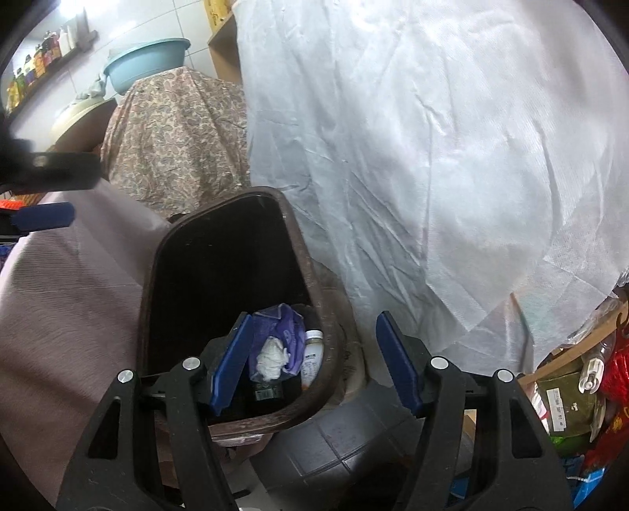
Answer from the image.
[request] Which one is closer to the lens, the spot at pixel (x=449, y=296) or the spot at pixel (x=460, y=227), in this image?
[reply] the spot at pixel (x=460, y=227)
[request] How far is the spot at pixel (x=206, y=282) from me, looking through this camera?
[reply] 15.6 inches
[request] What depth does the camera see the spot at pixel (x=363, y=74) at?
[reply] 6.4 inches
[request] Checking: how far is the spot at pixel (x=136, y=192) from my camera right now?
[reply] 25.3 inches
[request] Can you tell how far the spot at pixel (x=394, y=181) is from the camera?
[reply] 7.3 inches
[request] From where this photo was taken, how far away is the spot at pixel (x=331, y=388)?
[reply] 6.3 inches
